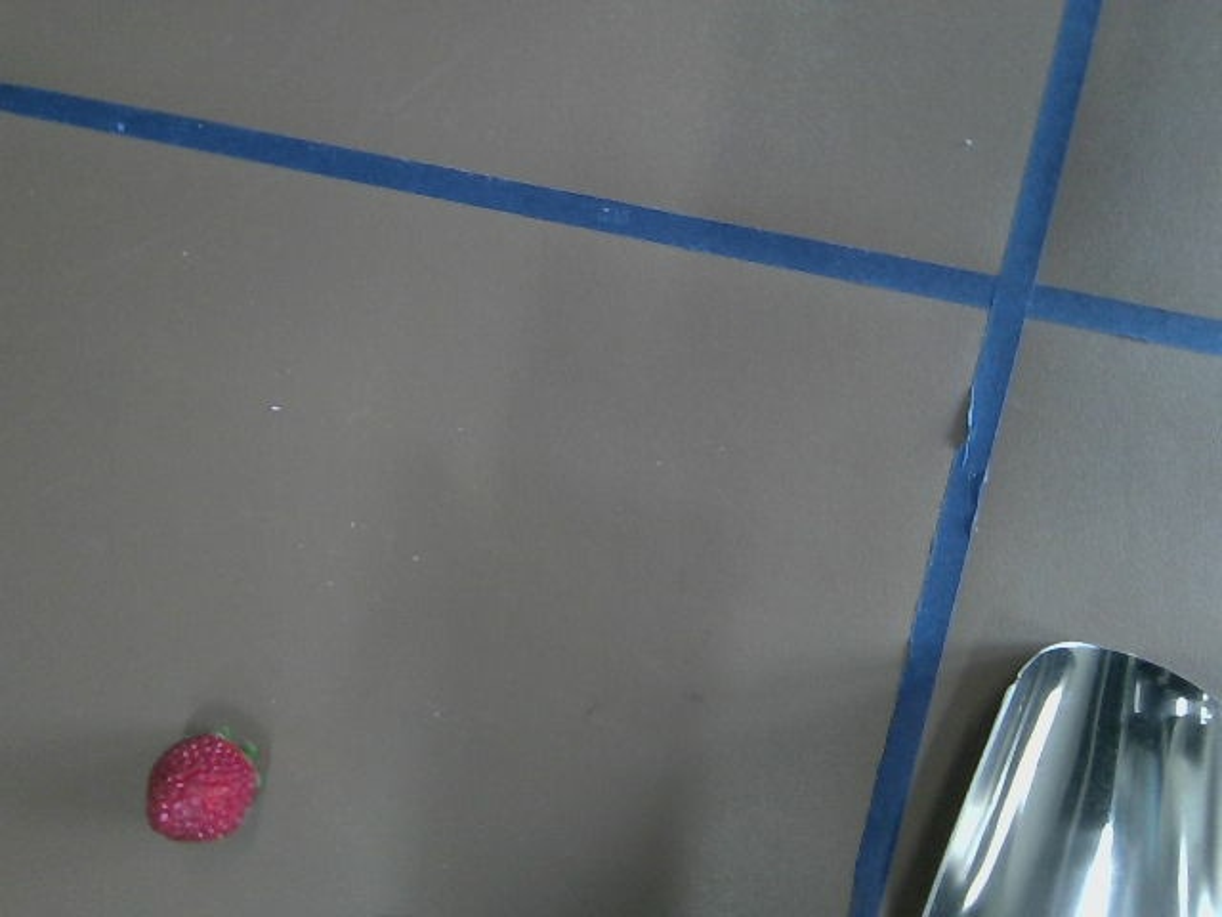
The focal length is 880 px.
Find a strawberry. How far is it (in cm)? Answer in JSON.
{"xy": [205, 778], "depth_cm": 26.3}
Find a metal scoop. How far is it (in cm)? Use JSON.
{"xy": [1089, 820], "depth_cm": 24.6}
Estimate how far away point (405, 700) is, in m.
0.280
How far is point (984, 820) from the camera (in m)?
0.251
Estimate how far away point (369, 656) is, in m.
0.281
